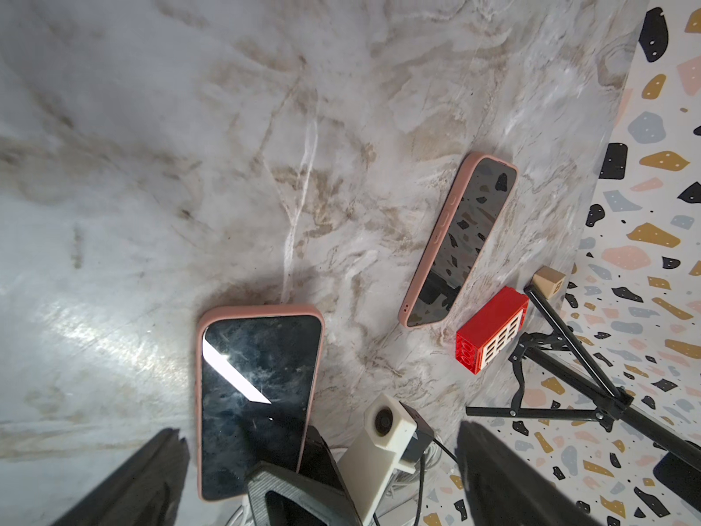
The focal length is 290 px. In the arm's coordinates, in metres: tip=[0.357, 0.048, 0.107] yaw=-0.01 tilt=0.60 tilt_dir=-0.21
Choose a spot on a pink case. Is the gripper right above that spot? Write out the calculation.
Pink case: at (261, 311)
Spot straight below the gripper: (225, 287)
Gap right in the picture ≈ 0.013 m
Gap up in the picture ≈ -0.013 m
Picture right, in the arm's axes = (cos(yaw), sin(yaw)) = (cos(-0.01), sin(-0.01)) = (1.000, -0.010)
Picture up, in the arm's axes = (-sin(yaw), cos(yaw)) = (0.010, 1.000)
Move = gap right × picture right + gap up × picture up = 0.013 × (1.000, -0.010) + (-0.013) × (0.010, 1.000) = (0.013, -0.013) m
Goal = tip + move = (0.357, 0.048) + (0.013, -0.013) = (0.370, 0.035) m
Length of the move = √(0.013² + (-0.013)²) = 0.018 m
Lined up (within 0.02 m)? 0.018 < 0.02, so yes
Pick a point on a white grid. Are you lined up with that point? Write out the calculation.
White grid: at (503, 336)
Spot straight below the gripper: (225, 287)
Gap right in the picture ≈ 0.318 m
Gap up in the picture ≈ -0.181 m
Picture right, in the arm's axes = (cos(yaw), sin(yaw)) = (cos(-0.01), sin(-0.01)) = (1.000, -0.010)
Picture up, in the arm's axes = (-sin(yaw), cos(yaw)) = (0.010, 1.000)
Move = gap right × picture right + gap up × picture up = 0.318 × (1.000, -0.010) + (-0.181) × (0.010, 1.000) = (0.316, -0.184) m
Goal = tip + move = (0.357, 0.048) + (0.316, -0.184) = (0.673, -0.136) m
Length of the move = √(0.316² + (-0.184)²) = 0.366 m
Lined up (within 0.02 m)? 0.366 ≥ 0.02, so no
